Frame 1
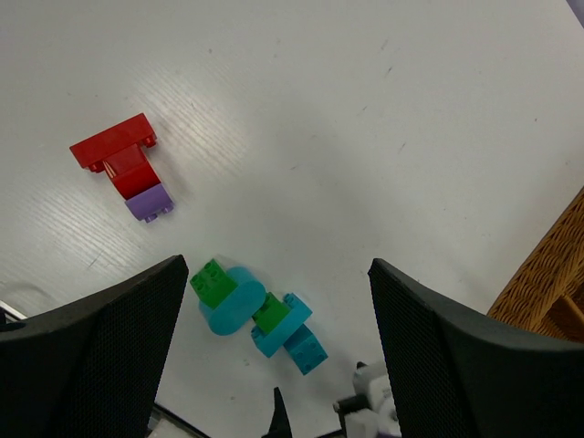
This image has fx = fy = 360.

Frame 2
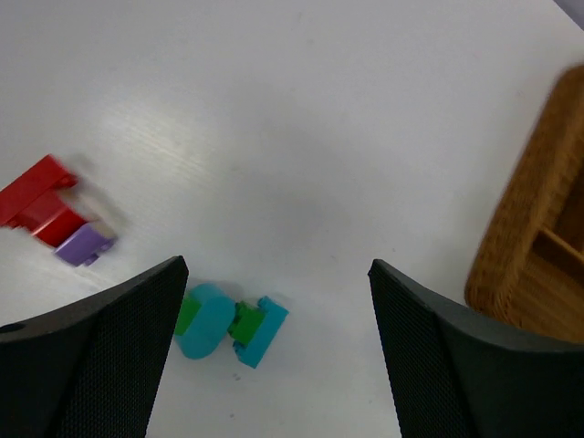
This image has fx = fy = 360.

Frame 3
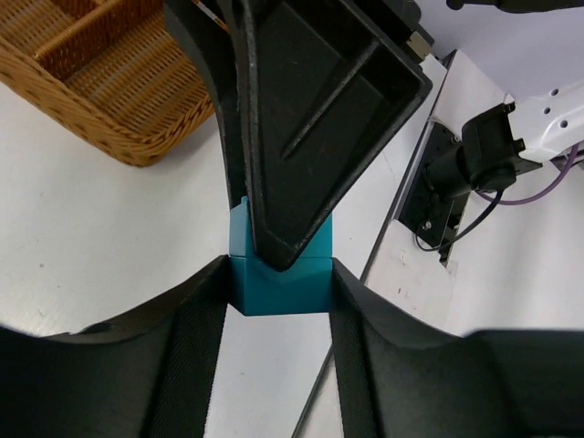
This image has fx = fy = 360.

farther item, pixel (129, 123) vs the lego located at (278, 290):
Pixel (129, 123).
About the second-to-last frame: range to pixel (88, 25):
31.7cm.
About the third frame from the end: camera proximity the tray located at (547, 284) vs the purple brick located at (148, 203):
The purple brick.
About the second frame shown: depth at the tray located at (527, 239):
40.0cm.
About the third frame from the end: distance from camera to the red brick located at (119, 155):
28.7cm.
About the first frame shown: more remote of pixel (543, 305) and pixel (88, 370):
Pixel (543, 305).
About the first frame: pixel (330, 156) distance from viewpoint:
39.0cm.
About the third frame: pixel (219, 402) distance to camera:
32.9cm.
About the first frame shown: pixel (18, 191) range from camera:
31.3cm.
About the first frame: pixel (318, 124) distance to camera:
38.4cm.
